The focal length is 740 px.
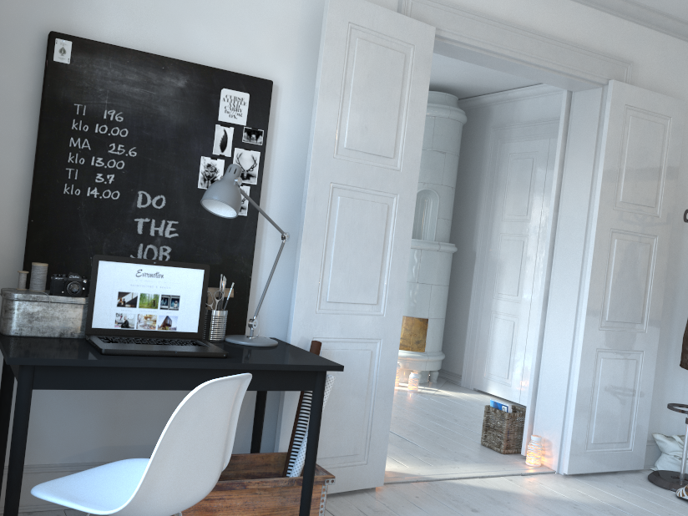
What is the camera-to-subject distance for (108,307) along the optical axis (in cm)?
273

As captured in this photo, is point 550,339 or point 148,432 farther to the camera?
point 550,339

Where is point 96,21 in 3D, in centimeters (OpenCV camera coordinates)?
(-101, -96, 300)

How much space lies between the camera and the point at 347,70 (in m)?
3.41

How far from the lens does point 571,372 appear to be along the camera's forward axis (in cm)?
443

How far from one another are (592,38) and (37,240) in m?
3.25

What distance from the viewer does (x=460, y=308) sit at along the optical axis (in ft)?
24.0

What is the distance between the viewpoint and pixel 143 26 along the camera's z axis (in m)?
3.09

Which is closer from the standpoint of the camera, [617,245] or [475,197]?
[617,245]

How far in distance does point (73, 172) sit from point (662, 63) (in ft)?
11.9

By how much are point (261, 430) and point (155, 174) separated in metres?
1.19

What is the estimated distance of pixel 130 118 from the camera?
3.04 m

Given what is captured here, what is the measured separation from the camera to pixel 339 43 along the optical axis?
11.0ft

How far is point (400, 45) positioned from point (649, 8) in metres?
1.80

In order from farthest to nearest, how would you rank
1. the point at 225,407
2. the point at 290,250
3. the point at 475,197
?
the point at 475,197, the point at 290,250, the point at 225,407

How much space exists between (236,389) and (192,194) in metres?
1.34

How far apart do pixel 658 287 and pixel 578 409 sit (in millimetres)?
954

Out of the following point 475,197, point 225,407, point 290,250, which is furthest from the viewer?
point 475,197

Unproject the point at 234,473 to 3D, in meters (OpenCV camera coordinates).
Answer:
(-0.46, 0.90, 3.10)

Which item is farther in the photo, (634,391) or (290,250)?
(634,391)

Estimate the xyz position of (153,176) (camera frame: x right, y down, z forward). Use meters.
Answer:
(-0.80, -0.34, 3.10)

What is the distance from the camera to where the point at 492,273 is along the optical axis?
6.88 metres

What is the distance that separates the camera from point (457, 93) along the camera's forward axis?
23.8 feet
